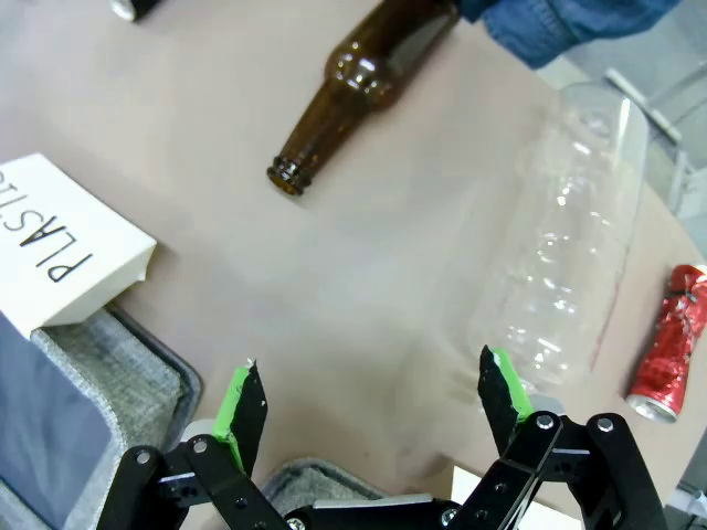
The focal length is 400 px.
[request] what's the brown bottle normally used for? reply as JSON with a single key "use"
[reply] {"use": "holding a drink such as beer"}
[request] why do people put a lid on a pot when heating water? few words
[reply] so it boils faster
[request] The crushed shiny red can near column 671, row 343 is less than 60 centimeters from camera, true? Return a boolean.
[reply] True
[request] Is point column 155, row 320 nearer the camera than point column 118, row 286 is? Return a boolean.
[reply] False
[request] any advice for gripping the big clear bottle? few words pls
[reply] grip gently, it may squash
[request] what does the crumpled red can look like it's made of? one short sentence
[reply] It looks like it's made of thin metal, probably aluminium.
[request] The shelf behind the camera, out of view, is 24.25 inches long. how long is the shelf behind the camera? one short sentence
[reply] The shelf is 24.25 inches long.
[request] Judge whether point column 143, row 99 lies more than 12 centimeters away from the camera. Return a boolean.
[reply] True
[request] What is the depth value of point column 265, row 244? In centimeters, please.
[reply] 25.0 centimeters.
